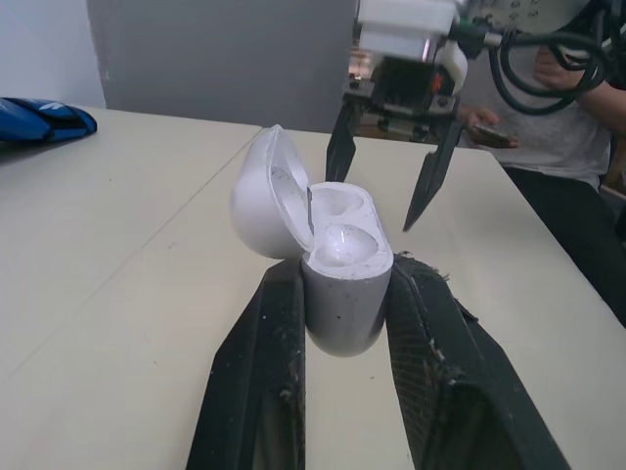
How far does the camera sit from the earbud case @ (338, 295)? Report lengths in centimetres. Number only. 8.0
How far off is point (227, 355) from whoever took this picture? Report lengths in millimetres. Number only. 64
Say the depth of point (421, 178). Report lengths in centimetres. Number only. 25.2
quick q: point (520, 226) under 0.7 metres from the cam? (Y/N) Y
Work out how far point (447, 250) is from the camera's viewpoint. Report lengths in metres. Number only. 0.350
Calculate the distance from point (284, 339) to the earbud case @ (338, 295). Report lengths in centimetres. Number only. 1.9
